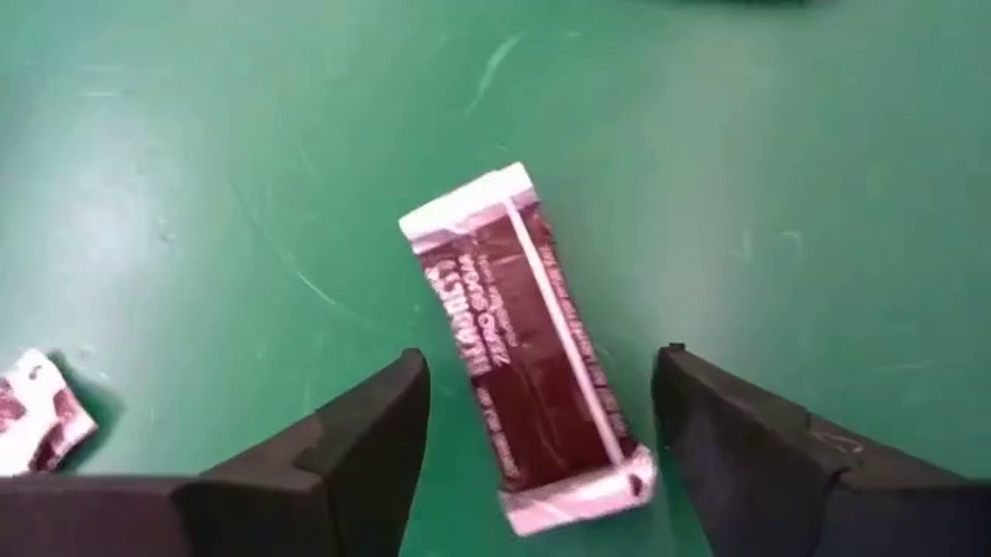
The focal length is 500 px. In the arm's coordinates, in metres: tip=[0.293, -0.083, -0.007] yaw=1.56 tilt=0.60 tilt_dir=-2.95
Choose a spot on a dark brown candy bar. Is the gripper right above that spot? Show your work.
Dark brown candy bar: at (527, 364)
Where the gripper would land: (546, 371)
Offset right in the image ≈ -0.004 m
Offset up in the image ≈ 0.001 m
Image right, in the arm's axes = (cos(yaw), sin(yaw)) = (cos(1.56), sin(1.56)) = (0.011, 1.000)
Image up, in the arm's axes = (-sin(yaw), cos(yaw)) = (-1.000, 0.011)
Move = offset right × image right + offset up × image up = -0.004 × (0.011, 1.000) + 0.001 × (-1.000, 0.011) = (-0.001, -0.004) m
New position = tip + move = (0.293, -0.083) + (-0.001, -0.004) = (0.292, -0.087) m
Length of the move = √((-0.001)² + (-0.004)²) = 0.004 m
Lined up (within 0.02 m)? 0.004 < 0.02, so yes
